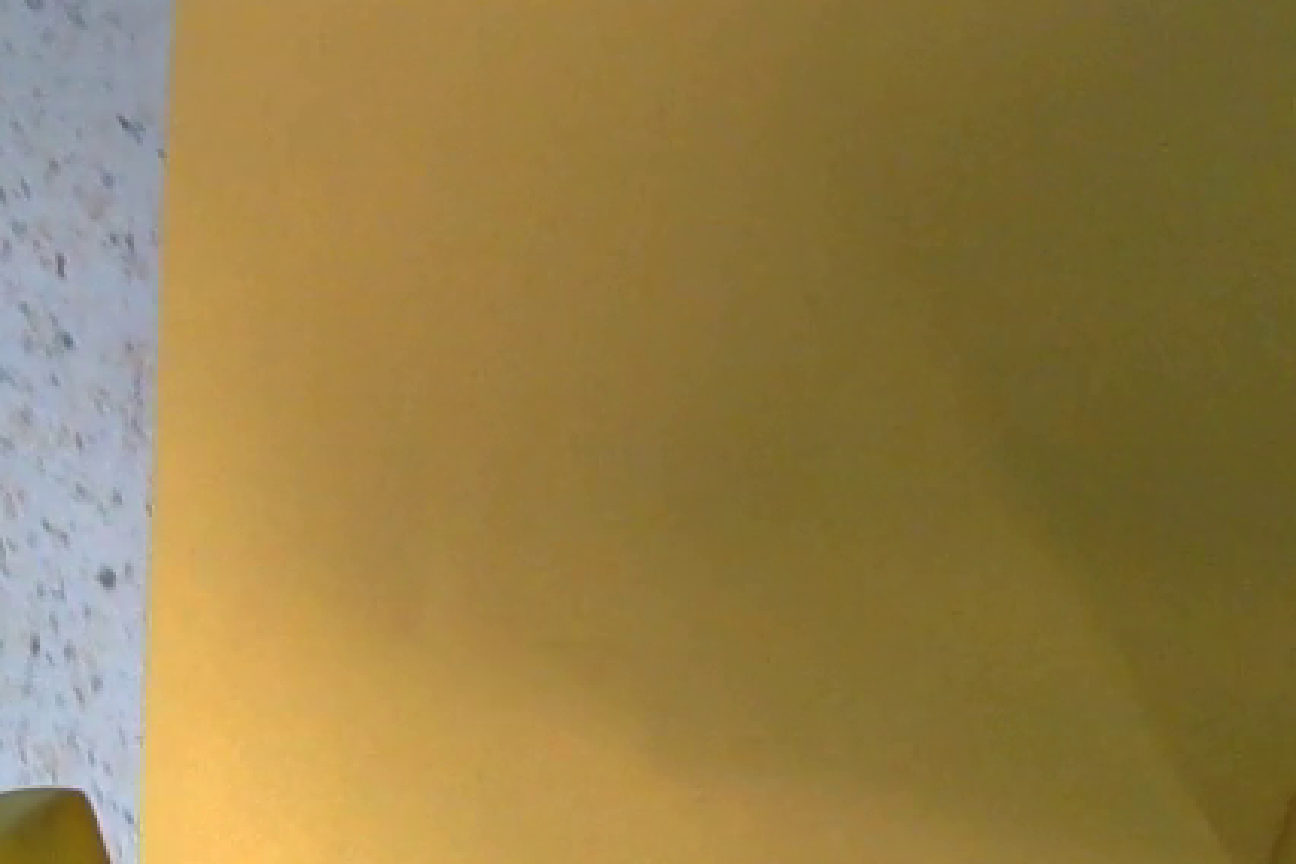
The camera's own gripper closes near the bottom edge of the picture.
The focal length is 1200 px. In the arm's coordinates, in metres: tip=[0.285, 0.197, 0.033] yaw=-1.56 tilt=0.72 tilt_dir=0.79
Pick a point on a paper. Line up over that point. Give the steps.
Paper: pixel (902, 342)
Going straight down, the gripper lands at: (827, 773)
Gap right in the picture ~ 0.008 m
Gap up in the picture ~ 0.041 m
Picture right, in the arm's axes = (cos(yaw), sin(yaw)) = (cos(-1.56), sin(-1.56)) = (0.011, -1.000)
Picture up, in the arm's axes = (-sin(yaw), cos(yaw)) = (1.000, 0.011)
Move = gap right * picture right + gap up * picture up = 0.008 * (0.011, -1.000) + 0.041 * (1.000, 0.011) = (0.041, -0.008) m
Goal = tip + move = (0.285, 0.197) + (0.041, -0.008) = (0.326, 0.189) m
Distance to move = sqrt(0.041**2 + (-0.008)**2) = 0.042 m
Lined up before the move (within 0.02 m)? 0.042 >= 0.02, so no
